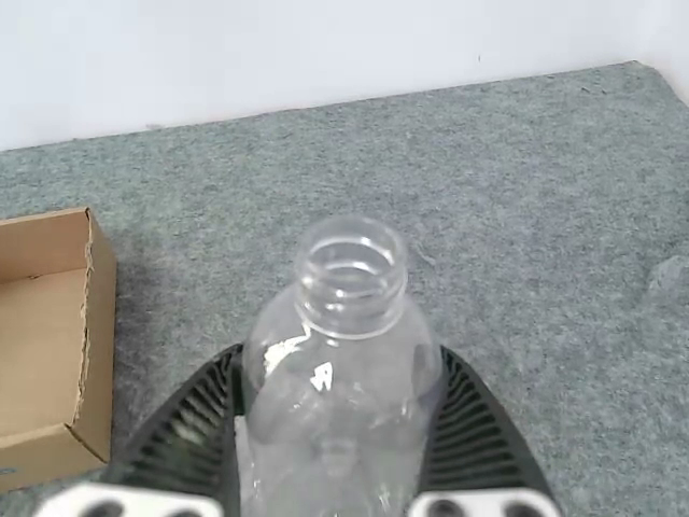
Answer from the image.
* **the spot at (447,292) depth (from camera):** 396 mm
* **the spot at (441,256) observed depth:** 421 mm
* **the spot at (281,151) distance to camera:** 504 mm
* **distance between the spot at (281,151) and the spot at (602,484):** 390 mm
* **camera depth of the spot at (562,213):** 444 mm
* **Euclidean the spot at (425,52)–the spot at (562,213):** 235 mm
